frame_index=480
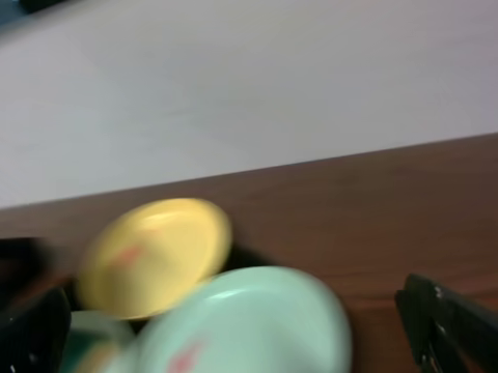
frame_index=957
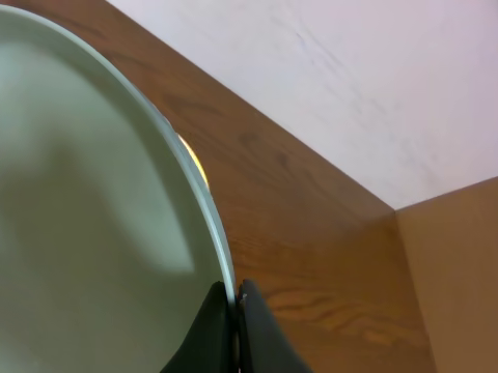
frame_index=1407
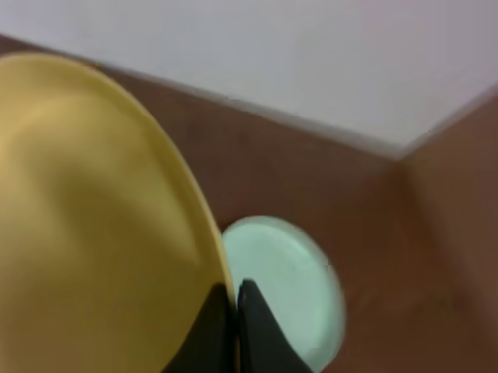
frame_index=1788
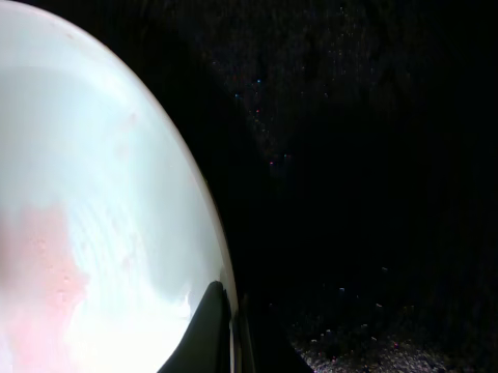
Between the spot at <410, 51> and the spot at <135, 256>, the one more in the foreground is the spot at <410, 51>.
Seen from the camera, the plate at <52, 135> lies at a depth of 11.2 centimeters.
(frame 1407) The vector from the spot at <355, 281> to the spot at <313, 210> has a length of 12.2 centimeters.
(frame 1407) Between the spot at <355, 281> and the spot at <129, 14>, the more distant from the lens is the spot at <355, 281>.
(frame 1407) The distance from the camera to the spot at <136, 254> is 10.9 centimeters.
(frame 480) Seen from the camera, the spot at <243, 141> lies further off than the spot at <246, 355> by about 34.1 centimeters.
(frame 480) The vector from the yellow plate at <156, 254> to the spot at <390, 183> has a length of 34.7 centimeters.
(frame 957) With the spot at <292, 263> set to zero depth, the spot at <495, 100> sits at 8.9 centimeters.
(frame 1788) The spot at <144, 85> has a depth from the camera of 10.1 centimeters.
